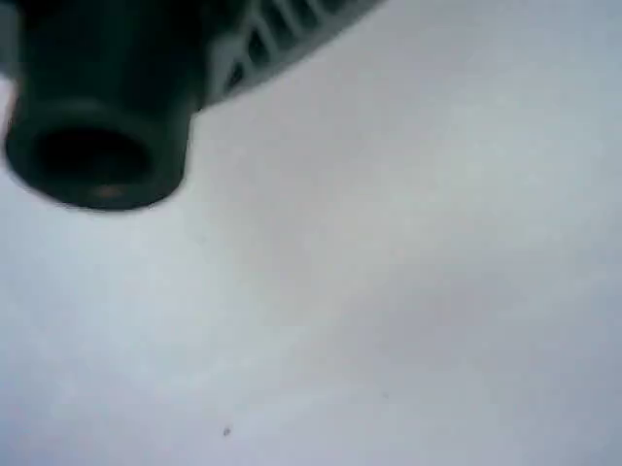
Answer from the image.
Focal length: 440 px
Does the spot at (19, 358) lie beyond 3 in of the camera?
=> yes
